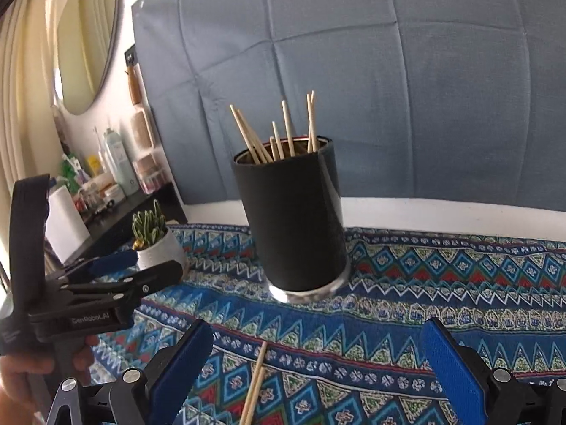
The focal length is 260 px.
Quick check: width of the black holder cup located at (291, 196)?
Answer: 0.097m.
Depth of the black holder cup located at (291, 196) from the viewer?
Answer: 0.229m.
